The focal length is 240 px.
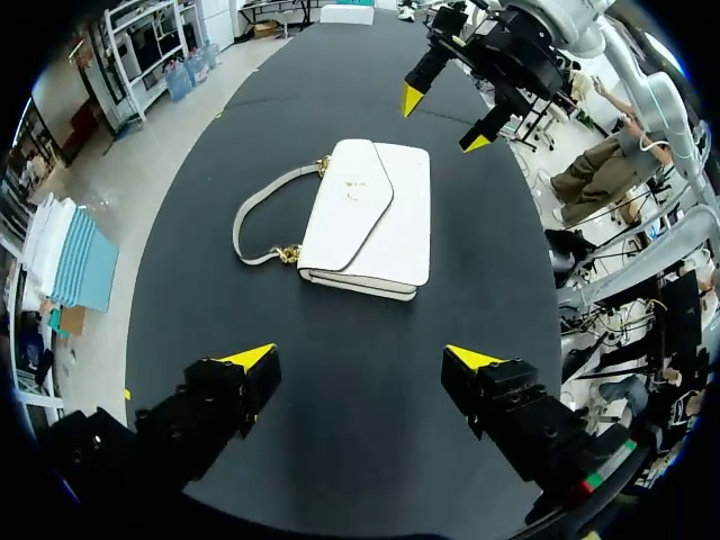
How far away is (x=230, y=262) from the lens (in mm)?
286

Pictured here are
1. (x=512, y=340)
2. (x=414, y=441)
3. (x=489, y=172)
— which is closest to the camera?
(x=414, y=441)

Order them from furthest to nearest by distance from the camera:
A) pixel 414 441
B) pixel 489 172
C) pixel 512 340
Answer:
1. pixel 489 172
2. pixel 512 340
3. pixel 414 441

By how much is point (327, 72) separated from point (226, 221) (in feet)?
1.726

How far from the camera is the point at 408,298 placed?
28.3 centimetres

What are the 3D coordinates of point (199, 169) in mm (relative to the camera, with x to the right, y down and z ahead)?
(-297, -183, 342)

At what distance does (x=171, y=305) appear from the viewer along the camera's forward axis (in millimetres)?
256

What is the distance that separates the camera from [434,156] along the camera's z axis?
386mm

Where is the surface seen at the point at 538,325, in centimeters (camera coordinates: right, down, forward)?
(27.9, 9.0, 28.8)

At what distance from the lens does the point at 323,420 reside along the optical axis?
0.229 m

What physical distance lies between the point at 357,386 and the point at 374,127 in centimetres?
43.4

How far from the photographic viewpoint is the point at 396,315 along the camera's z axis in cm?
28.0

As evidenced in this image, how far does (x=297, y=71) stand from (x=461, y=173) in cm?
55.4

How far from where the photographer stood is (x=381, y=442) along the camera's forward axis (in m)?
0.223

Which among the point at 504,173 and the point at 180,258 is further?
the point at 504,173

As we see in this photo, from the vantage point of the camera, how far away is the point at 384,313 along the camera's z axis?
11.02 inches

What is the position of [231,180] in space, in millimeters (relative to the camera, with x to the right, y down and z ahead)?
(-212, -145, 334)

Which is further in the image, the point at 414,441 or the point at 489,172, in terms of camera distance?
the point at 489,172

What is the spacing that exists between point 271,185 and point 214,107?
0.380 meters

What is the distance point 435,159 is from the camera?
0.384 m

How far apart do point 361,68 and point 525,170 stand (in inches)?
77.36

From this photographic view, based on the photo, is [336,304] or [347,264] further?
[336,304]

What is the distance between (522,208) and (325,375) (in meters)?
0.437
